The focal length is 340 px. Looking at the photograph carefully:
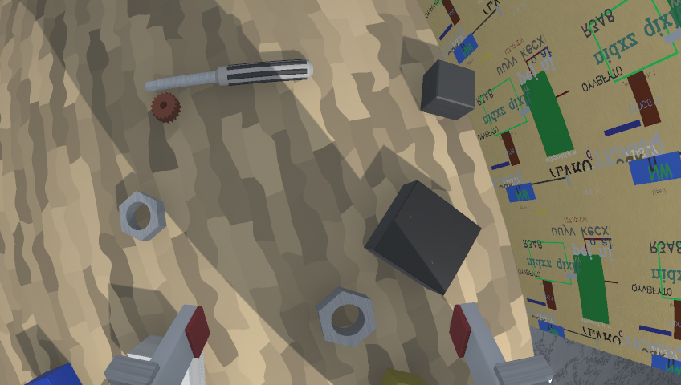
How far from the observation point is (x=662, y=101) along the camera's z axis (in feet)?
1.04

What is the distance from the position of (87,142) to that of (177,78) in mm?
99

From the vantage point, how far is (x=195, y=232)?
0.782 ft

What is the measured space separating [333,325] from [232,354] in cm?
8.3

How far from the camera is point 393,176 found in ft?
0.87

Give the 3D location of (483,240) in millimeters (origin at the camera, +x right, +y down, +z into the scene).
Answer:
(123, 41, 273)

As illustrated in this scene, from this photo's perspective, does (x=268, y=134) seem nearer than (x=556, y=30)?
Yes

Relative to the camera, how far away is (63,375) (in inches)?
7.40

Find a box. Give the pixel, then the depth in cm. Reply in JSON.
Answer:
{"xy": [423, 237], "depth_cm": 23.2}

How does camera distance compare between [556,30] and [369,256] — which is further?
[556,30]

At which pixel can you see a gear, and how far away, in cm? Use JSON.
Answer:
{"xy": [165, 107], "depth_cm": 23.1}

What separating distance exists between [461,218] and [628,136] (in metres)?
0.42

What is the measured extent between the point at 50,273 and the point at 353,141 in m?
0.29

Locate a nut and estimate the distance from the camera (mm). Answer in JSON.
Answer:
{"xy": [353, 330], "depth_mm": 236}

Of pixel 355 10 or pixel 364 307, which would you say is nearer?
pixel 364 307

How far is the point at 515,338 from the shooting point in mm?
270

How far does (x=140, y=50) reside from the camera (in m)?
0.24

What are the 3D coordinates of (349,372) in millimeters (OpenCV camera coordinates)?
(7, 144, 245)

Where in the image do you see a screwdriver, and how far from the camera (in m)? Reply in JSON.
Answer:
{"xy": [241, 74], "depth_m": 0.240}

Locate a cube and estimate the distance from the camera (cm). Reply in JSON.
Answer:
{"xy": [448, 91], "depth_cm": 24.4}

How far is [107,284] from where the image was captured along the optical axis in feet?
0.73

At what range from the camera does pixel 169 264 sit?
0.763 ft
